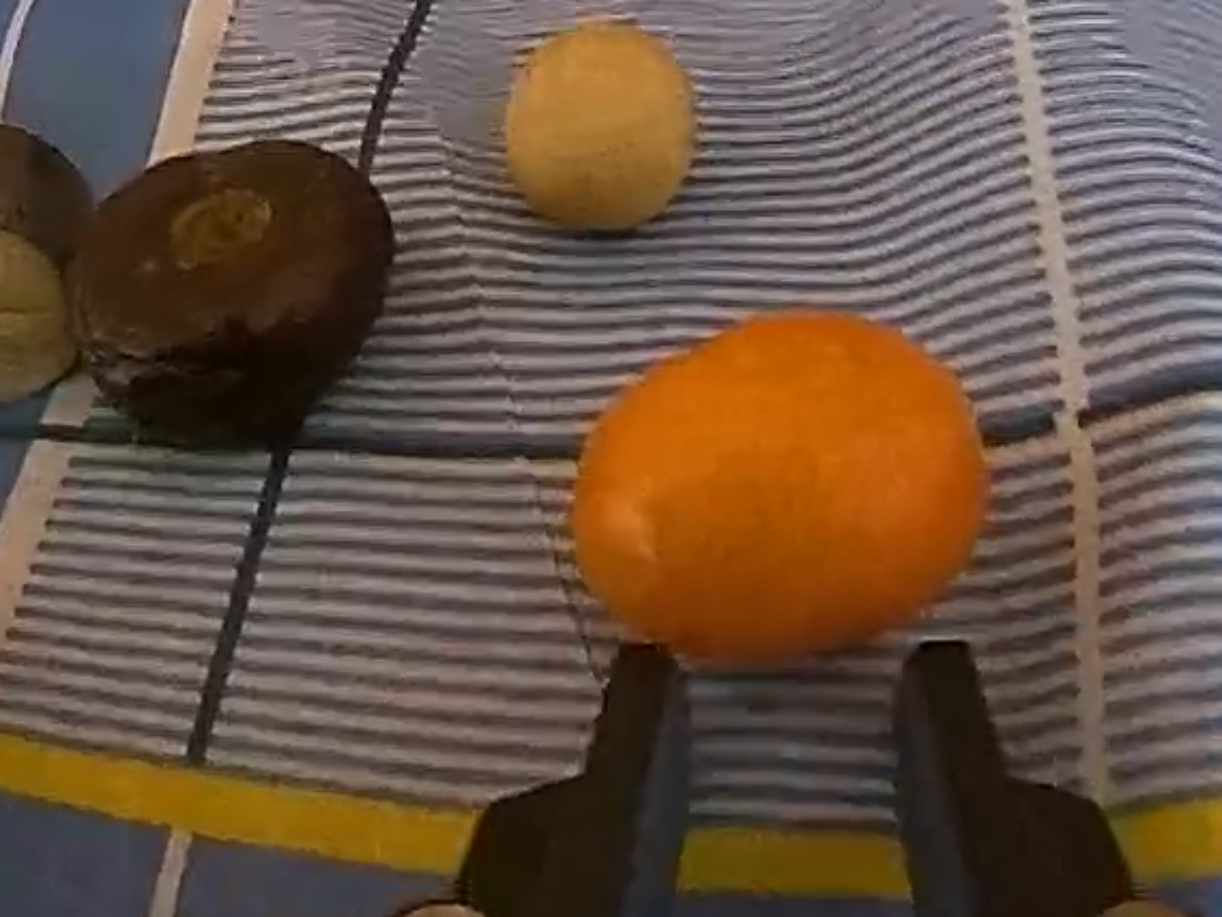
Input: the orange fruit at pixel x=787, y=484, width
Give it in m.
Output: Around 0.04 meters, I'd say.
Input: From the camera's point of view, which is nearer: the orange fruit at pixel x=787, y=484 or the pale round fruit at pixel x=595, y=106?
Output: That would be the orange fruit.
